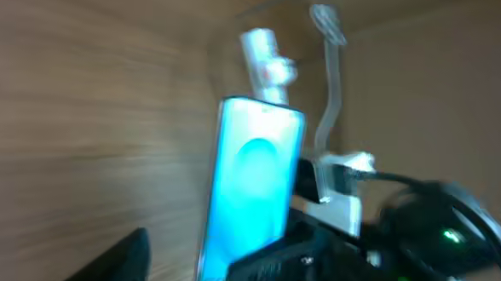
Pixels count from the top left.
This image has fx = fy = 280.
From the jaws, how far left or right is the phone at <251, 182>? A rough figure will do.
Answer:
1 centimeter right
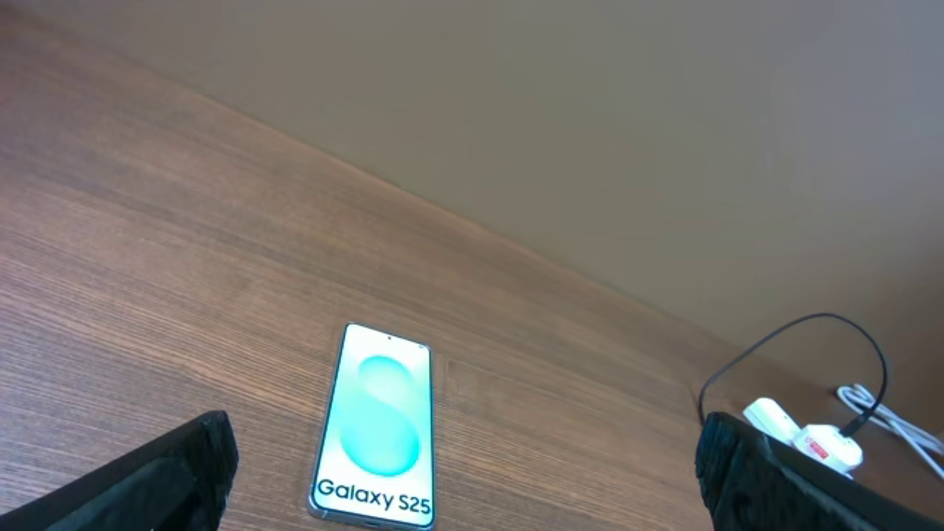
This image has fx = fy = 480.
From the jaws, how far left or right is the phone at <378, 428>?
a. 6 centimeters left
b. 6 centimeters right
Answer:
a.
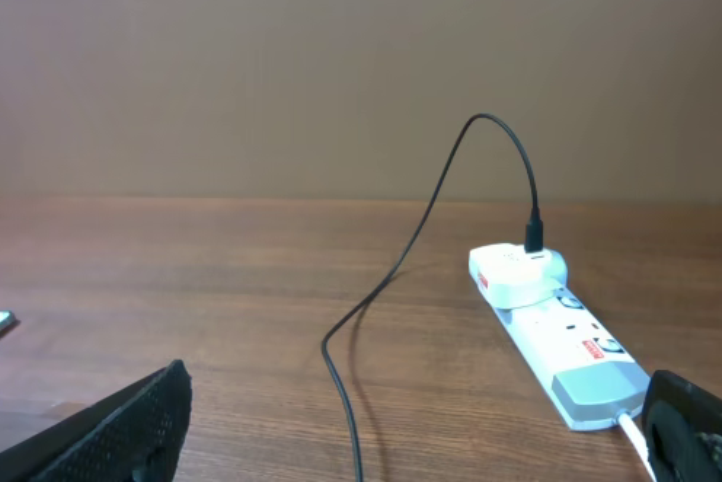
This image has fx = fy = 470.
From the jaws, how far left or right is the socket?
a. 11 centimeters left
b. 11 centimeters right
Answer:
b.
